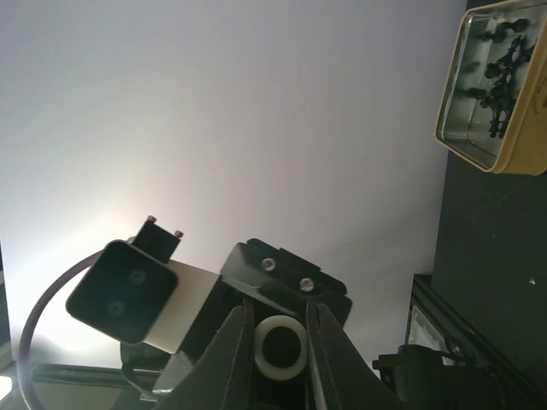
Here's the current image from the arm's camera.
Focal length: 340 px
distance camera to the spot at pixel <173, 283>	0.179 metres
the spot at pixel <35, 200> depth value	0.747 metres
the spot at pixel <532, 306> range from camera	0.381 metres
more distant of the spot at pixel <497, 193> / the spot at pixel <225, 114>	The spot at pixel <225, 114>
distance between the spot at pixel <389, 322> and the spot at pixel <173, 283>	0.689 metres
